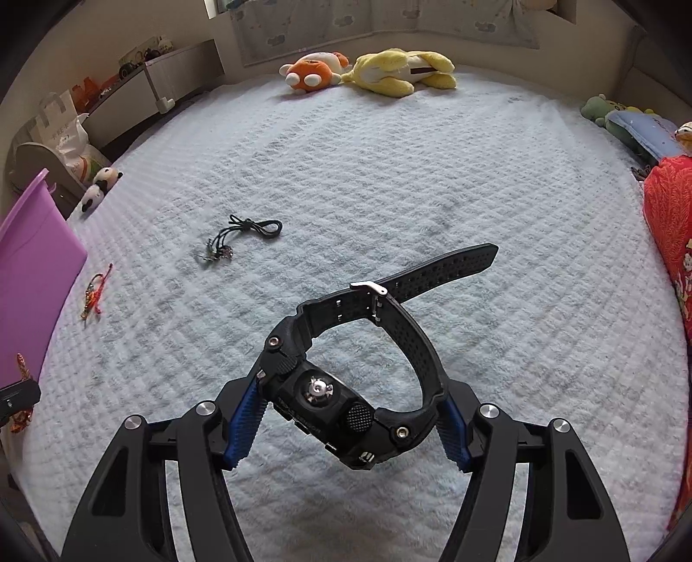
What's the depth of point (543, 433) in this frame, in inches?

2.5 in.

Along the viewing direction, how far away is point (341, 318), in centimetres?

12.7 cm.

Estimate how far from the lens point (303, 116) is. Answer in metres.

0.385 m.

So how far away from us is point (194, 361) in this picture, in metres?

0.174 m.

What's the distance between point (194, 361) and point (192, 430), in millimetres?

132 mm.

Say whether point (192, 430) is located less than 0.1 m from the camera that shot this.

Yes.

